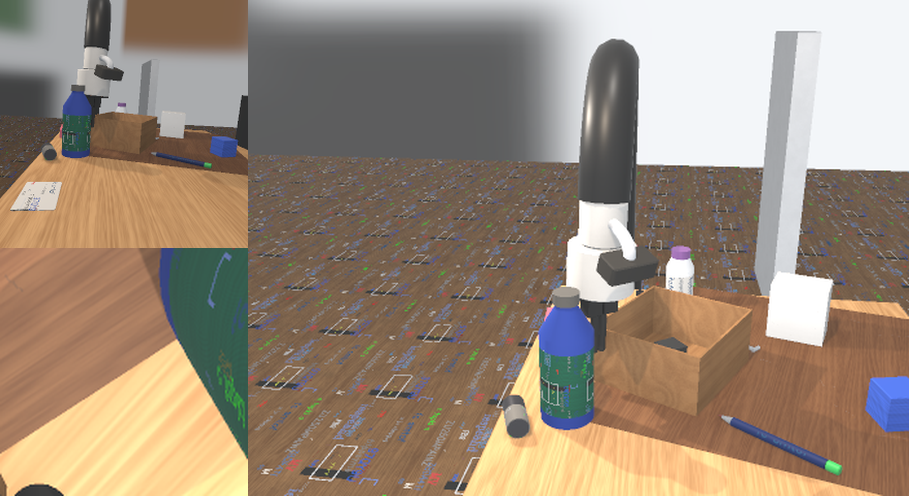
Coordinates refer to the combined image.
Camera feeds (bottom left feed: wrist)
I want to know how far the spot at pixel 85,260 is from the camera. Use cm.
~17.3 cm
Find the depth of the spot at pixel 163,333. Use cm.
~18.0 cm
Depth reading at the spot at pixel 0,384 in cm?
~18.0 cm
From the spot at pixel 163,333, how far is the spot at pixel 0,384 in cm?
~3.9 cm
